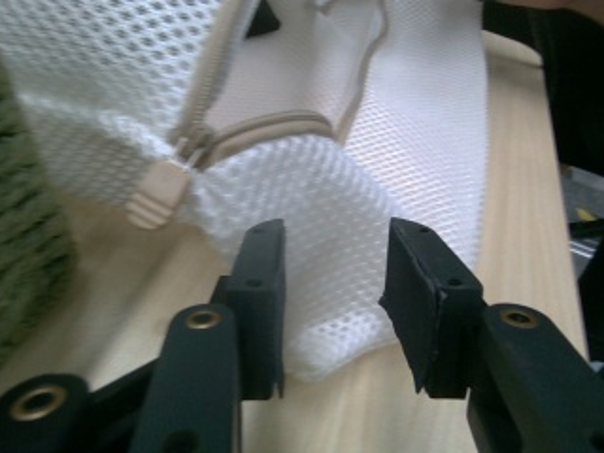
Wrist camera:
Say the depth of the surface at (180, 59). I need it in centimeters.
I'd say 10.2 centimeters.
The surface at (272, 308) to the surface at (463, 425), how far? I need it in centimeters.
Best guess: 10.3 centimeters.
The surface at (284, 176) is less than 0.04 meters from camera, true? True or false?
False.
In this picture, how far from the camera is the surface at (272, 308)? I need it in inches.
Estimated at 2.8 inches.
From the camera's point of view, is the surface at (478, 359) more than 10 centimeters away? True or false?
False.
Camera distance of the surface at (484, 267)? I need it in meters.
Roughly 0.188 meters from the viewpoint.
